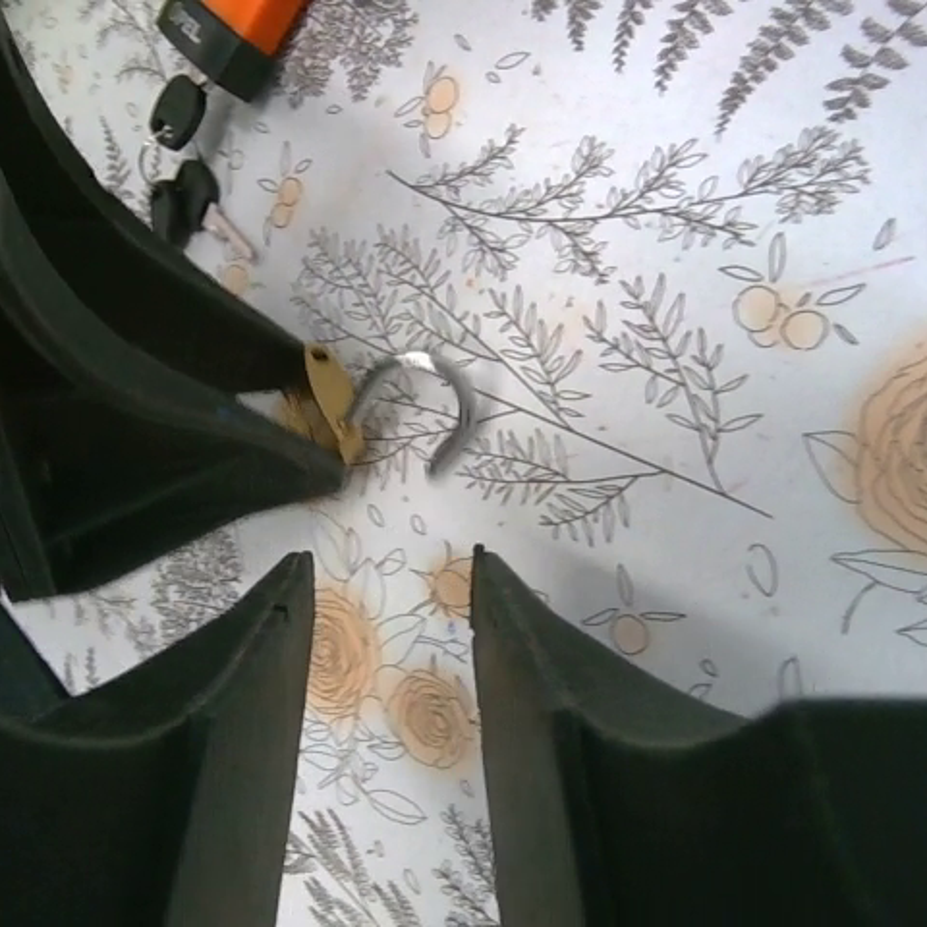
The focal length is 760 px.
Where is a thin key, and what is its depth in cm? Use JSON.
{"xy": [176, 114], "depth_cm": 25.3}
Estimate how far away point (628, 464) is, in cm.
17.5
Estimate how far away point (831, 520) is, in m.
0.15
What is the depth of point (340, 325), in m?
0.23
